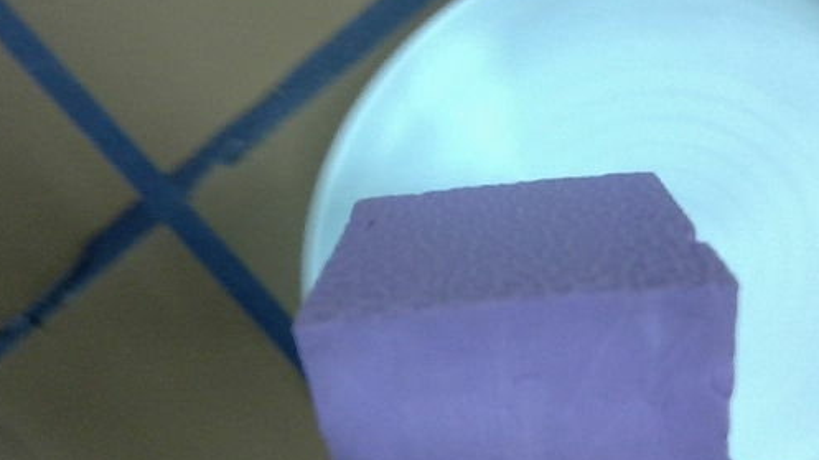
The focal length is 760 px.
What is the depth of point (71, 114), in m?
0.22
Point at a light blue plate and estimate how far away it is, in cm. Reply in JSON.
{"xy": [793, 197], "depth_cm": 20.8}
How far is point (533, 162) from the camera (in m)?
0.21
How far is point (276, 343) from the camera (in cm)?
23.2
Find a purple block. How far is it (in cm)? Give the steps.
Position in the image: (521, 363)
Endpoints: (305, 366), (734, 366)
Apparent size = 734 - 305 = 429 px
Real size ≈ 6.0 cm
Depth = focal length × real size / apparent size = 760 × 6.0 / 429 = 10.6 cm
